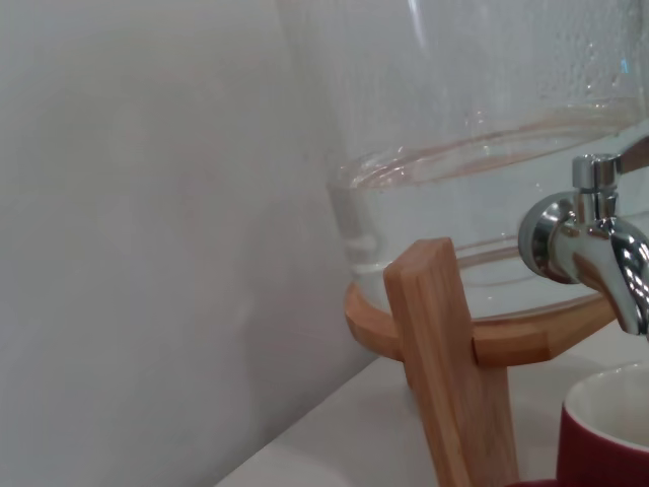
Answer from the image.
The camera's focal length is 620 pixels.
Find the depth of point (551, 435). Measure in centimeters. 32.5 centimetres
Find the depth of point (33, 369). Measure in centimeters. 29.7 centimetres
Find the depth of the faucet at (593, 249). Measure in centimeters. 19.4 centimetres
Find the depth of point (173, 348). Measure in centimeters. 35.0 centimetres
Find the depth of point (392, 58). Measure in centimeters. 25.2 centimetres
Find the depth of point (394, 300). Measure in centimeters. 20.8 centimetres
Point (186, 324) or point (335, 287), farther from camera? Point (335, 287)
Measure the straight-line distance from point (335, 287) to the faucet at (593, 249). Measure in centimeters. 26.0 centimetres
